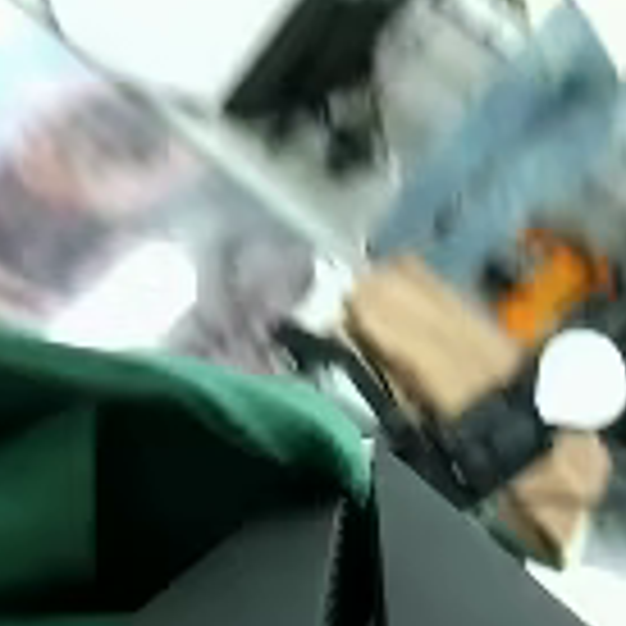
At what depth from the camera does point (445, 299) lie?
1129 mm

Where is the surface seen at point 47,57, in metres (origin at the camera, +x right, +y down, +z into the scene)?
(-0.275, -0.266, 1.151)

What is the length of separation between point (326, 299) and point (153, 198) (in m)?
0.200

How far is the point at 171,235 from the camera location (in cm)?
106.4

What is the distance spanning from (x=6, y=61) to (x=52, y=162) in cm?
14.5

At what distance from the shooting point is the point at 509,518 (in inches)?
40.52

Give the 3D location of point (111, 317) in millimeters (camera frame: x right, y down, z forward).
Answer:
(-169, 4, 933)

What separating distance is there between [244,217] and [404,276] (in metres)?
0.186

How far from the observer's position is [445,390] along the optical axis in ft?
3.336

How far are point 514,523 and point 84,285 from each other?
45.3 centimetres

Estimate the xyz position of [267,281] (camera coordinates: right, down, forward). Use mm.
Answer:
(-46, -32, 1104)

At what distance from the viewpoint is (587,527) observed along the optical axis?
1.149m

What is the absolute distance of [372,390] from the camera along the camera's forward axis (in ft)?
3.211

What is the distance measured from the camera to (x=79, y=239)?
978mm

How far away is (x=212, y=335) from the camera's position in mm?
992

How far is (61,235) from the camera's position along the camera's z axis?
0.968 metres

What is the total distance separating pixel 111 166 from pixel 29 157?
3.64 inches

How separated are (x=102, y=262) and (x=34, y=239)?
6.3 cm
